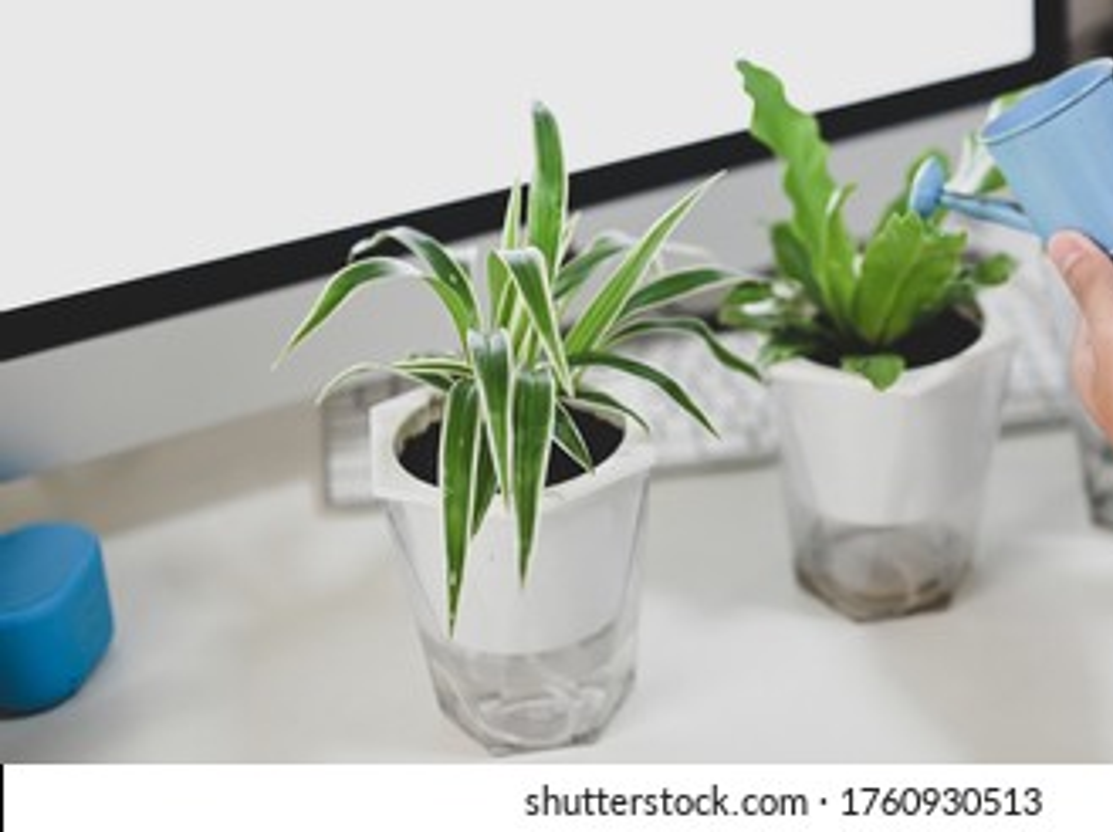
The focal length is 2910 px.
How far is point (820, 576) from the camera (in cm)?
113.0
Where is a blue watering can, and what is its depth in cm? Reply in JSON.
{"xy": [1070, 164], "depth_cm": 103.1}
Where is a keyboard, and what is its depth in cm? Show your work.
Location: (756, 410)
Edge pixels: (641, 414), (1063, 353)
Size in pixels = √((1063 − 641)² + (414 − 353)²) = 426 px
Actual size ≈ 18.3 cm
Distance = focal length × actual size / size in pixels = 2910 × 18.3 / 426 = 125.0 cm
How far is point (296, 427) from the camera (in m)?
1.26
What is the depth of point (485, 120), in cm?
108.2
